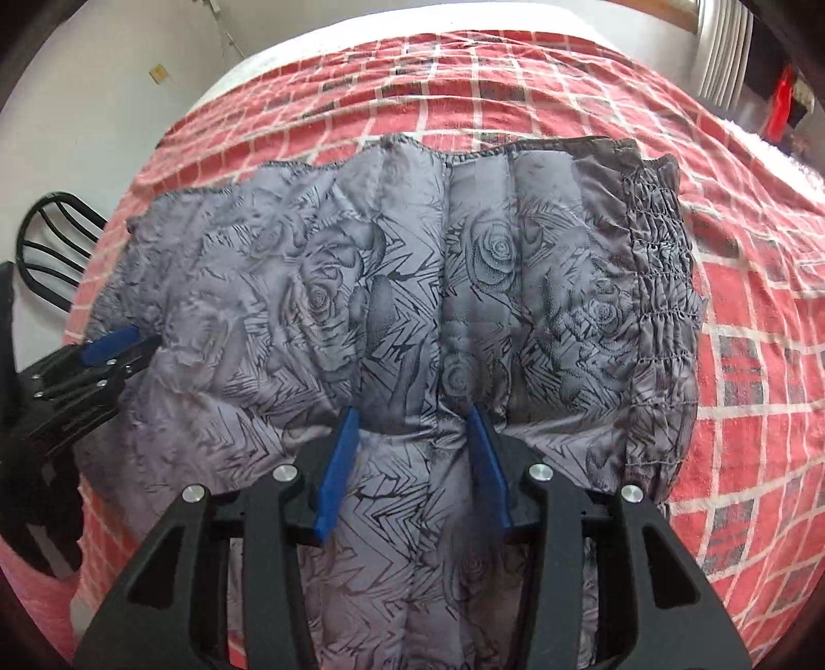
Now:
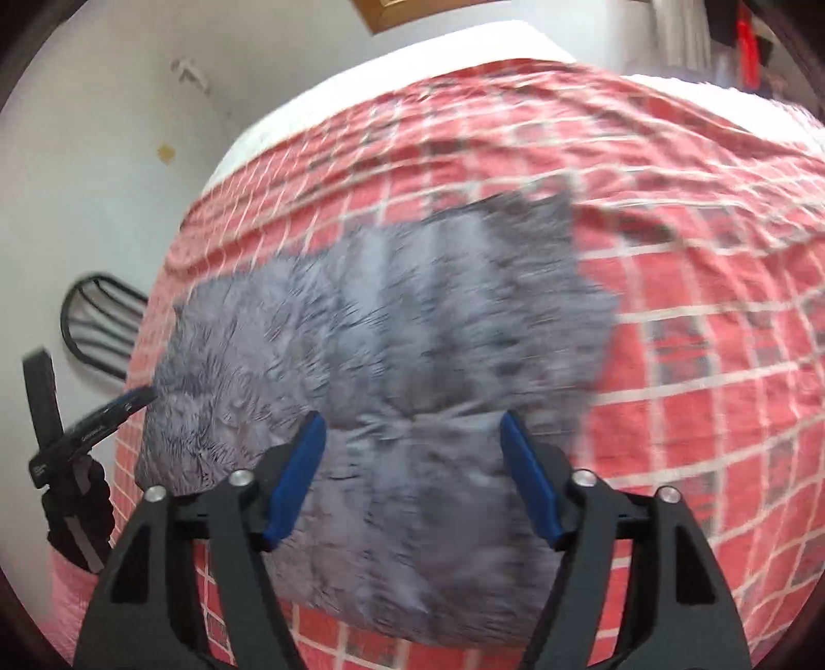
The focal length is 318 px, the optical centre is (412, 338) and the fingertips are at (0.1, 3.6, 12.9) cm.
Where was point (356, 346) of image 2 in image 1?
[404, 313]
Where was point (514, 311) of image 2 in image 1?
[623, 295]
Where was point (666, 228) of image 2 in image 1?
[735, 244]
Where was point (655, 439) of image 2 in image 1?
[715, 462]
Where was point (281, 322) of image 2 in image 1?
[268, 247]
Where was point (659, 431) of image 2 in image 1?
[718, 454]
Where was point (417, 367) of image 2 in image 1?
[489, 354]
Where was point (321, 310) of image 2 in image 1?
[341, 243]
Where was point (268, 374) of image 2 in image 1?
[245, 324]
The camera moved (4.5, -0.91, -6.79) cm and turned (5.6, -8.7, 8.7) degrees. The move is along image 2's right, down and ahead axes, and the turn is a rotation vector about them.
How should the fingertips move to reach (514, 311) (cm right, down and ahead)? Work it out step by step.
In image 1: (623, 295)
Lens distortion: too large to triangulate
Depth by eye ≈ 17.2 cm
Right of the camera ≈ 5.7 cm
Down from the camera ≈ -1.5 cm
Offset = (right, down, depth) − fingertips = (5.7, -1.5, 17.2) − (0.1, 3.6, 12.9) = (5.6, -5.1, 4.3) cm
Would the fingertips close on that exact spot? no
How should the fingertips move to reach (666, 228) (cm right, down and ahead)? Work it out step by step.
In image 1: (735, 244)
Lens distortion: too large to triangulate
Depth by eye ≈ 17.1 cm
Right of the camera ≈ 19.2 cm
Down from the camera ≈ -8.3 cm
Offset = (right, down, depth) − fingertips = (19.2, -8.3, 17.1) − (0.1, 3.6, 12.9) = (19.1, -11.9, 4.2) cm
Would the fingertips close on that exact spot? no
